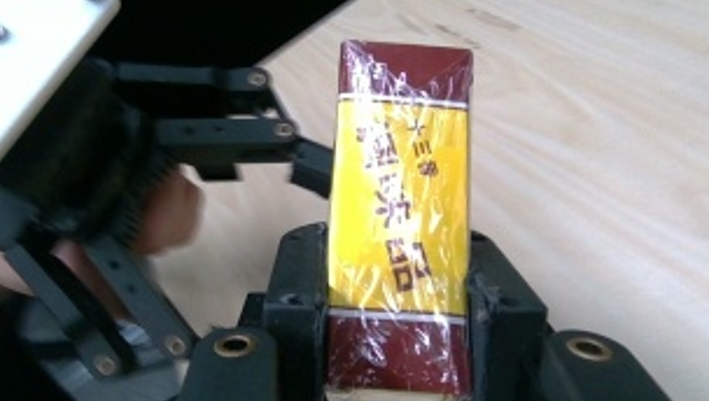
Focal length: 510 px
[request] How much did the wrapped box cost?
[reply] The photo doesn't show a price, so I can't tell how much the box cost.
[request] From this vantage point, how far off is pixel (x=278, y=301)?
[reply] Roughly 2.9 in
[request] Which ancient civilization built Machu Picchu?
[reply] The Inca
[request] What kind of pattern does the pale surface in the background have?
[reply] It has a light wood-grain pattern.
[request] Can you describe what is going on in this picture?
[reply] A black gripper is holding a small yellow and maroon box wrapped in shiny clear plastic above a pale wooden surface. On the left is another black mechanical gripper, with a blurry skin-toned shape behind it.
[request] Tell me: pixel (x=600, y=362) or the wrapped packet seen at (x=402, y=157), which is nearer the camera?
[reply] Pixel (x=600, y=362)
